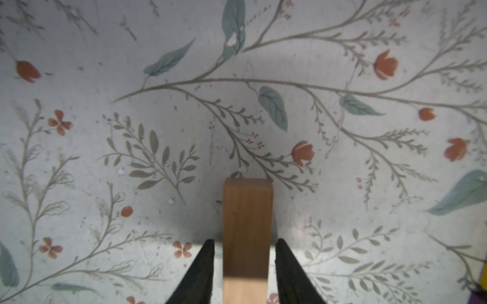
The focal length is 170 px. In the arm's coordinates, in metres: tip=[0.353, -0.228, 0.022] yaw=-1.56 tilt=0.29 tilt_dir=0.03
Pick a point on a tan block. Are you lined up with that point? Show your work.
Tan block: pixel (246, 210)
Going straight down, the gripper lands at: (243, 247)
Gap right in the picture ≈ 0.001 m
Gap up in the picture ≈ 0.026 m
Picture right, in the arm's axes = (cos(yaw), sin(yaw)) = (cos(-1.56), sin(-1.56)) = (0.011, -1.000)
Picture up, in the arm's axes = (-sin(yaw), cos(yaw)) = (1.000, 0.011)
Move = gap right × picture right + gap up × picture up = 0.001 × (0.011, -1.000) + 0.026 × (1.000, 0.011) = (0.026, -0.001) m
Target = tip + move = (0.353, -0.228) + (0.026, -0.001) = (0.379, -0.229) m
Length of the move = √(0.026² + (-0.001)²) = 0.026 m
Lined up (within 0.02 m)? 0.026 ≥ 0.02, so no
